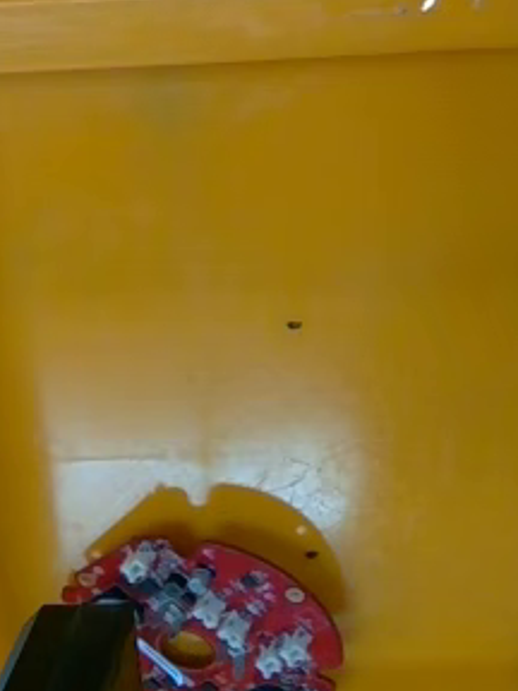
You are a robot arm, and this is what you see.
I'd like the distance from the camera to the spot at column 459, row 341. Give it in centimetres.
Maybe 28.1 centimetres.
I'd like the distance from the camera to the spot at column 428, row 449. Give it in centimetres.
Maybe 30.0 centimetres.
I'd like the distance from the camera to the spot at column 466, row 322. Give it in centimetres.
Maybe 27.7 centimetres.
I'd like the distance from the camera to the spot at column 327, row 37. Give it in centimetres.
Maybe 17.8 centimetres.
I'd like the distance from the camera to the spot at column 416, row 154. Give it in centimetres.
Maybe 25.3 centimetres.
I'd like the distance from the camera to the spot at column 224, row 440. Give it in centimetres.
Maybe 30.6 centimetres.
